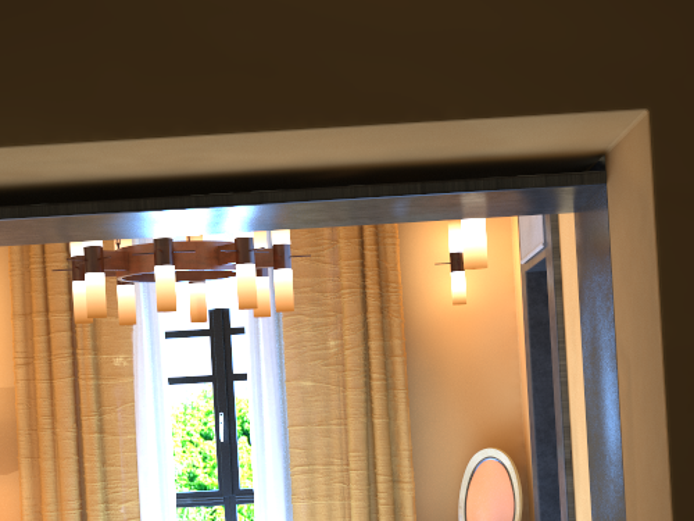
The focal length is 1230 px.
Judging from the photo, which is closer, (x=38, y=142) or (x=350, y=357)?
(x=38, y=142)

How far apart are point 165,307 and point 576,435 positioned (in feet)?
6.40

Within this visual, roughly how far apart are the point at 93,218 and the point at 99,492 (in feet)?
13.8

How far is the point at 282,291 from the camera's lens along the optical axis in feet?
19.1

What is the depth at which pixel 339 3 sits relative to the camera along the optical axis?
300 centimetres

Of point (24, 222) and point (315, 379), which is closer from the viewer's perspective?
point (24, 222)

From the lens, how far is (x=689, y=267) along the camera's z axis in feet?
9.56

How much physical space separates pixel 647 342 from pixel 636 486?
0.45 metres

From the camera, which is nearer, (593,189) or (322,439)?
(593,189)

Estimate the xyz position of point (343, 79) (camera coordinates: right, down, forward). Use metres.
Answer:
(-0.01, -0.43, 2.98)

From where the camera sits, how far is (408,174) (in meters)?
3.68

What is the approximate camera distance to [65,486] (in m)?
7.44

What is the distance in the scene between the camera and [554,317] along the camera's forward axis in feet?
19.3

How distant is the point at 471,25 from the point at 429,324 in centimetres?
483

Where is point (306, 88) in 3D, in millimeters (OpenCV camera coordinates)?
(-97, -406, 2979)

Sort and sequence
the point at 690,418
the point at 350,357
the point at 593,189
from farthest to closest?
the point at 350,357 > the point at 593,189 > the point at 690,418

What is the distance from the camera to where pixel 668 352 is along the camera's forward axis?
9.49 feet

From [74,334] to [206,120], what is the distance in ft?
16.1

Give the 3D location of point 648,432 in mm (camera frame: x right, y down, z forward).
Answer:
(763, 434, 3072)

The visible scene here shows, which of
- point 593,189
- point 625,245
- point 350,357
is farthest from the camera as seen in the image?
point 350,357

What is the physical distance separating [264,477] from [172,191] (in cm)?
413

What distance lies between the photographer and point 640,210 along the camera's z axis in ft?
10.1

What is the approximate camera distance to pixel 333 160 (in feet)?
11.1
